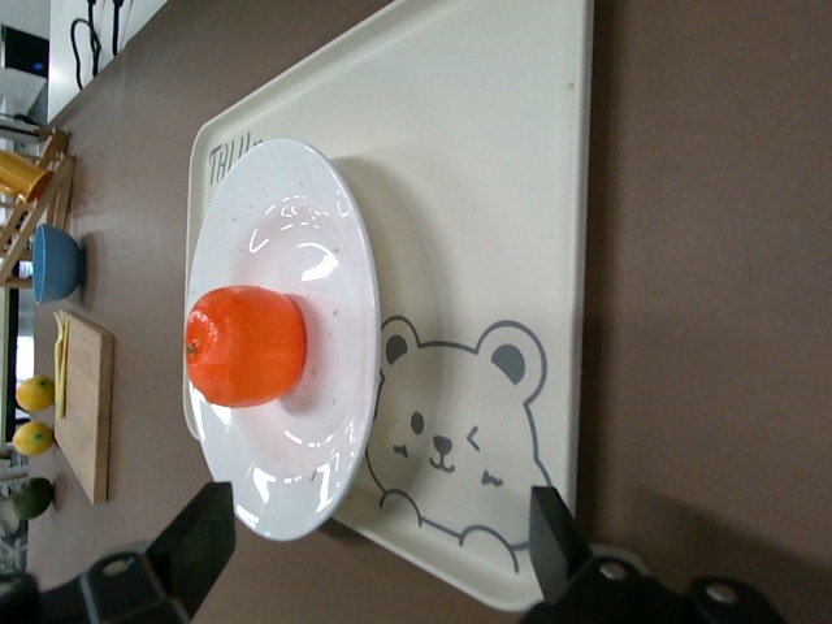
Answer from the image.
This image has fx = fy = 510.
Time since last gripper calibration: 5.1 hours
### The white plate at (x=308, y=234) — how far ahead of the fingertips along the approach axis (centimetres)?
Around 15.5 cm forward.

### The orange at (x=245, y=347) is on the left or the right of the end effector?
Should be left.

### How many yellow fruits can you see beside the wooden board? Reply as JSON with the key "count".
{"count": 2}

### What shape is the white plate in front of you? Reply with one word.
Round

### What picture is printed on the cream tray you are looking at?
The tray has a line drawing of a winking bear on it.

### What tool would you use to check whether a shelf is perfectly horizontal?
A spirit level

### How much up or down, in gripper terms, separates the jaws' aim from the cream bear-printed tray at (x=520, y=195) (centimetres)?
Go 10.2 cm up.

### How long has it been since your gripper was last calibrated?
My gripper was last calibrated 5.1 hours ago.

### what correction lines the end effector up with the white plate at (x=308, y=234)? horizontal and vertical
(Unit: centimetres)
That's 5.5 cm left and 9.1 cm up.

